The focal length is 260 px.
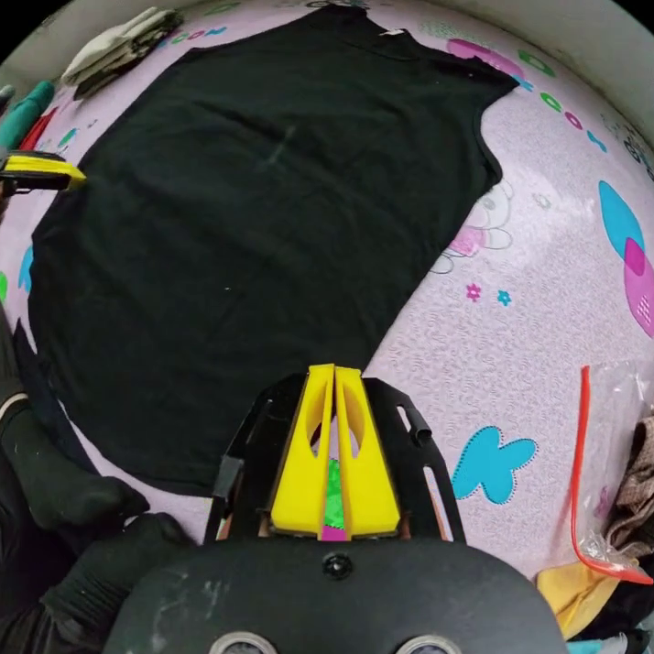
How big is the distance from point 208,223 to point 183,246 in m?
0.033

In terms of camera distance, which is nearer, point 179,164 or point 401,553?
point 401,553

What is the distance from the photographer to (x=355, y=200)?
22.2cm

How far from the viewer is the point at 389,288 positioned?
0.705 feet

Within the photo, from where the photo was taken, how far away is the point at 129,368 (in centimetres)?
22.2

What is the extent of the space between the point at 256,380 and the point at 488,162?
327 mm

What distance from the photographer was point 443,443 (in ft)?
0.654

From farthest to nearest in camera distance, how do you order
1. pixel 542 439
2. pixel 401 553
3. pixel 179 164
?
pixel 179 164
pixel 542 439
pixel 401 553

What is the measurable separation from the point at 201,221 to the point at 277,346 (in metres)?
0.146

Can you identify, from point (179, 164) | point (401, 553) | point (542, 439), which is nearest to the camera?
point (401, 553)

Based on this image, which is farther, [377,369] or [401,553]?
[377,369]

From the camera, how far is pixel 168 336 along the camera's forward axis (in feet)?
0.725

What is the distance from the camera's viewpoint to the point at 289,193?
0.225 meters

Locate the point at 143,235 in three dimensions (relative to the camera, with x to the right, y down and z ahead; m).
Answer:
(-0.196, -0.104, 0.232)

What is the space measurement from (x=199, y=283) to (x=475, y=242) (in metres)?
0.260

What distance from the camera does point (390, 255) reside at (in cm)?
21.7

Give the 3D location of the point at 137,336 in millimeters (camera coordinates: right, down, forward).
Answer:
(-193, 4, 223)

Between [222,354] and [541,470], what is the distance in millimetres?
354

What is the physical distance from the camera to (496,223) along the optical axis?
215 millimetres

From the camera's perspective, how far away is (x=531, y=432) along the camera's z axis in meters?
0.195

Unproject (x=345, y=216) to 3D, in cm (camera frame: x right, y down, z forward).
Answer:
(1.6, -9.9, 22.1)

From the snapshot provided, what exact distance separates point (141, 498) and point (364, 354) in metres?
0.303

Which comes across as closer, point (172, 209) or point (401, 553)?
point (401, 553)
